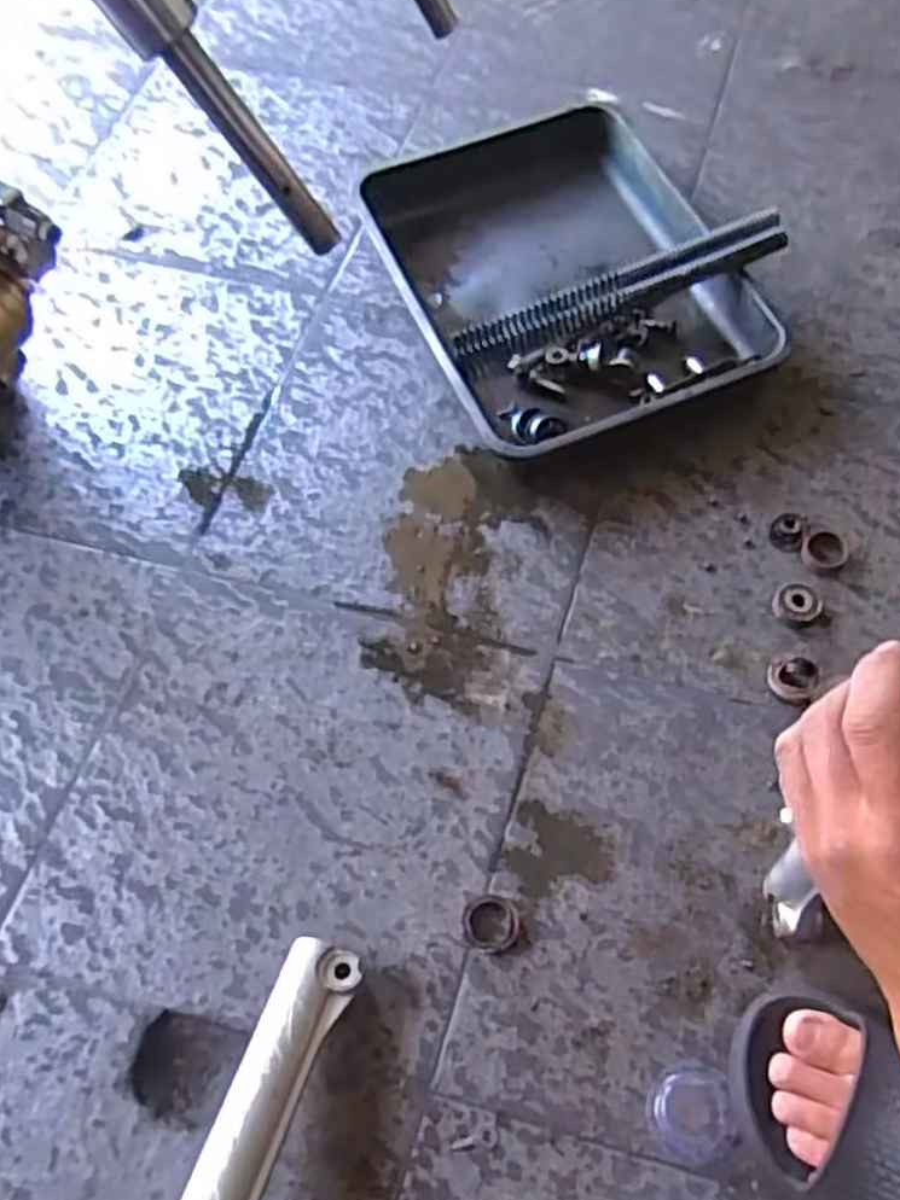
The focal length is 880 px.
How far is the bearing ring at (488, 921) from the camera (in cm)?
56.6
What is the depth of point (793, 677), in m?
0.628
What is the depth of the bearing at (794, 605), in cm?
66.3
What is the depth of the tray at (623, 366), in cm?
77.4
